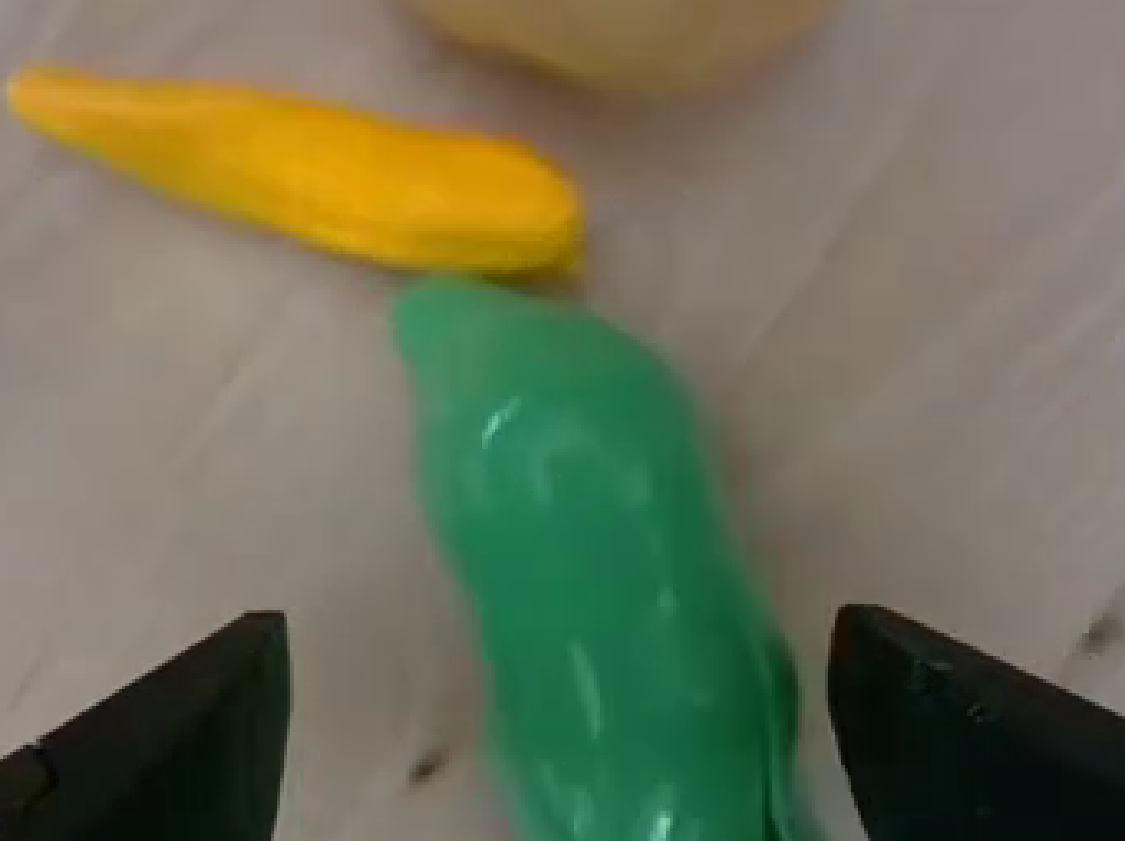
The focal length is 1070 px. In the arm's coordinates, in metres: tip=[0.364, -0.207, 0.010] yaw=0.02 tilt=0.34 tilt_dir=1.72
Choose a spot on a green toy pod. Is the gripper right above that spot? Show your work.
Green toy pod: at (644, 677)
Where the gripper would land: (538, 659)
Offset right in the image ≈ 0.009 m
Offset up in the image ≈ 0.001 m
Image right, in the arm's axes = (cos(yaw), sin(yaw)) = (cos(0.02), sin(0.02)) = (1.000, 0.020)
Image up, in the arm's axes = (-sin(yaw), cos(yaw)) = (-0.020, 1.000)
Move = offset right * image right + offset up * image up = 0.009 * (1.000, 0.020) + 0.001 * (-0.020, 1.000) = (0.009, 0.001) m
Goal = tip + move = (0.364, -0.207) + (0.009, 0.001) = (0.373, -0.206) m
Length of the move = sqrt(0.009^2 + 0.001^2) = 0.009 m
Lined up (within 0.02 m)? 0.009 < 0.02, so yes
